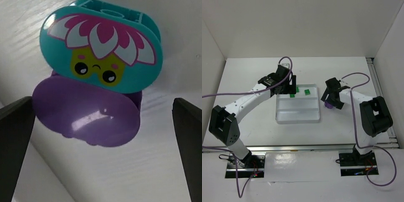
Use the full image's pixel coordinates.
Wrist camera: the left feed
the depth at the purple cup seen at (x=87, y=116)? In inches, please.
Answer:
5.2
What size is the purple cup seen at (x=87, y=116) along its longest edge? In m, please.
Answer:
0.061
